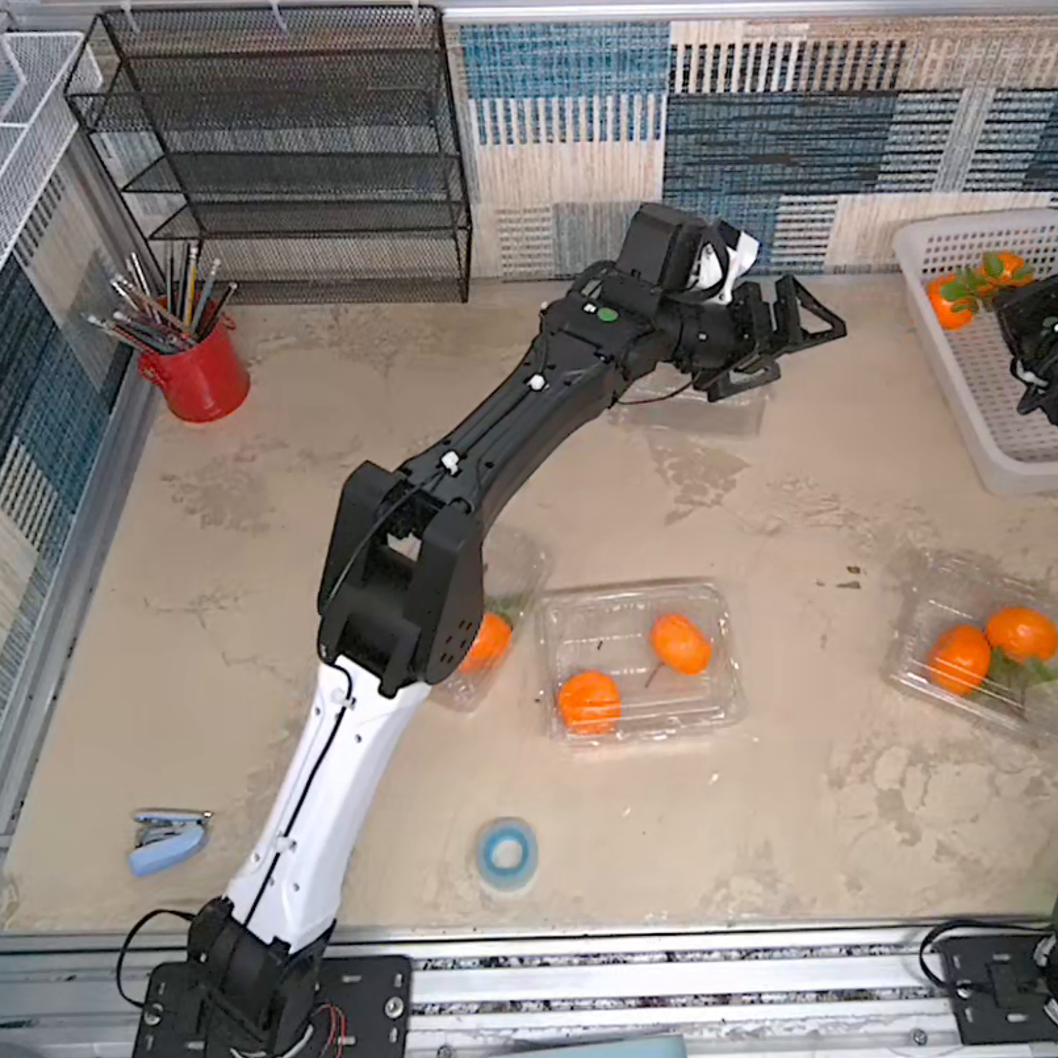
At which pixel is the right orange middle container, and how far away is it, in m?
(674, 636), 0.888 m
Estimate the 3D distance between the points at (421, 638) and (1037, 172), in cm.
92.2
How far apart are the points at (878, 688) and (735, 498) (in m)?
0.233
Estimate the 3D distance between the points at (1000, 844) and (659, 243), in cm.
56.8
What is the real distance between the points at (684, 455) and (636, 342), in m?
0.354
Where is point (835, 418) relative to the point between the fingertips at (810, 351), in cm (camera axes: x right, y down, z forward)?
6.0, 6.7, 15.4
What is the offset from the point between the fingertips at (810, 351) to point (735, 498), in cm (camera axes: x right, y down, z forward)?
-5.1, 14.9, 12.4
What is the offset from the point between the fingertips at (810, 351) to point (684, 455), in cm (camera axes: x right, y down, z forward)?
-10.1, 10.7, 16.3
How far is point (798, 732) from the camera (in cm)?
88.0
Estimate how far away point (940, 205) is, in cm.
119.9
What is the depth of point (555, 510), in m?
1.033
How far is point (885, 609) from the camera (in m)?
0.944
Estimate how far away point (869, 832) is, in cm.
83.5
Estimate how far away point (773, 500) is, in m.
1.038
